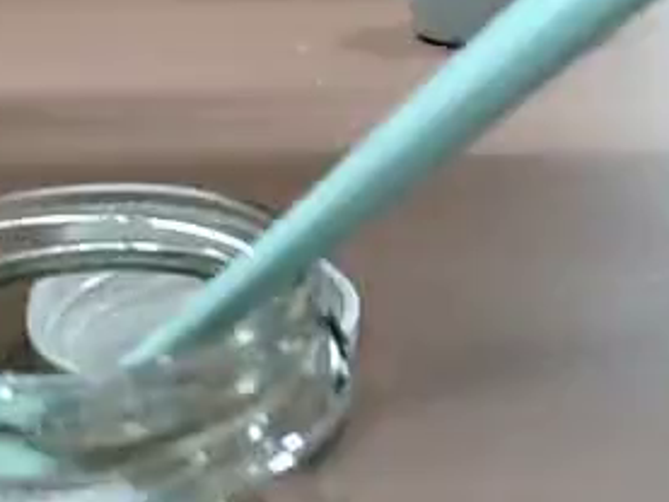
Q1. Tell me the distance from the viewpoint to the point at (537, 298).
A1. 288 mm.

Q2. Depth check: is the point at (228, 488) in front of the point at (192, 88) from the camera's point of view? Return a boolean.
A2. True

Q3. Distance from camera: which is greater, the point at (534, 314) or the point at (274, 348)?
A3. The point at (534, 314).

